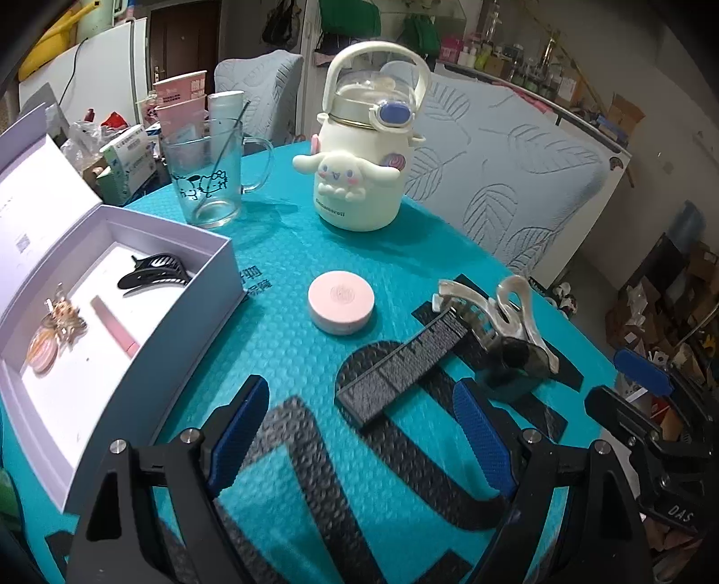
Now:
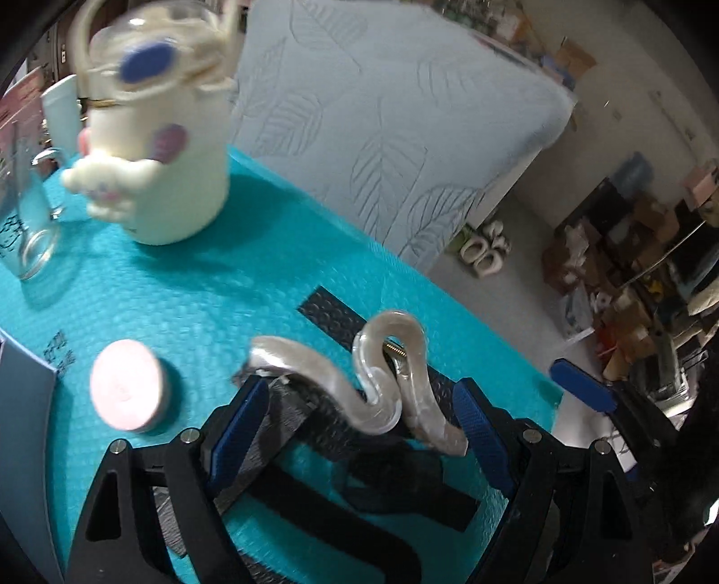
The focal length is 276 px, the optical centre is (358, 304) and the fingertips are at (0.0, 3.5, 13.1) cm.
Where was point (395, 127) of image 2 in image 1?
[495, 184]
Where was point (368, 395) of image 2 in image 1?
[505, 316]
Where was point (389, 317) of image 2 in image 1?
[513, 278]
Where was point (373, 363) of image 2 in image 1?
[506, 303]
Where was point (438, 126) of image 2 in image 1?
[524, 184]
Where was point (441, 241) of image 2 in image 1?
[526, 268]
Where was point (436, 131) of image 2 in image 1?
[523, 188]
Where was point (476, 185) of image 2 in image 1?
[550, 227]
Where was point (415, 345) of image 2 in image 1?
[526, 297]
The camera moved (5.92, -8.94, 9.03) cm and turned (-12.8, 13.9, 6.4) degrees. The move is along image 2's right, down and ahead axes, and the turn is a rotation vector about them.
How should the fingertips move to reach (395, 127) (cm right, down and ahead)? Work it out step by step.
In image 1: (495, 184)
Lens distortion: too large to triangulate
Depth by eye ≈ 25.4 cm
Right of the camera ≈ 4.0 cm
Down from the camera ≈ -19.2 cm
Offset = (right, down, depth) − fingertips = (4.0, -19.2, 25.4) − (0.0, 3.5, 13.1) = (4.0, -22.7, 12.3) cm
Between the fingers? no
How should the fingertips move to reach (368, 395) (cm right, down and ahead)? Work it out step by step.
In image 1: (505, 316)
Lens distortion: noticeable, but triangulation still works here
Without the rotation = (505, 316) rotated by (12.8, -13.9, -6.4) degrees = (427, 243)
Disparity in y = 243 − 395 = -152 px
Pixels from centre = 243 − 304 = -61 px
Depth = (focal length × move down − pixels from centre × move ahead) ÷ disparity = (276 × (-8.94) − (-61) × 9.03) ÷ (-152) = (-2467.44 − (-550.83)) ÷ (-152) = -1916.61 ÷ (-152) = 12.6 cm
Right of the camera ≈ 0.5 cm
Down from the camera ≈ 4.4 cm
Offset = (right, down, depth) − fingertips = (0.5, 4.4, 12.6) − (0.0, 3.5, 13.1) = (0.5, 0.9, -0.5) cm
Between the fingers? yes
